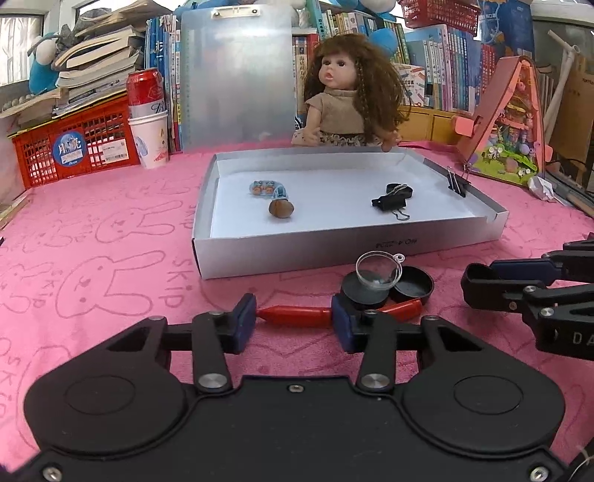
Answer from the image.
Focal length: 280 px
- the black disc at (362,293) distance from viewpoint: 17.5 centimeters.
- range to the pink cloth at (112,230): 25.8 centimeters.
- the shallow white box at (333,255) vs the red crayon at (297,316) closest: The red crayon.
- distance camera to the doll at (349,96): 42.7 centimeters.
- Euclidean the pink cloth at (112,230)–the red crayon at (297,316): 23.5 centimeters.
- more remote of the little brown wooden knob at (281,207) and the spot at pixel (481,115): The spot at pixel (481,115).
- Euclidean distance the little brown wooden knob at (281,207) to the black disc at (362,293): 12.8 centimeters.
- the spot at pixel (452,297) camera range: 17.9 centimeters.
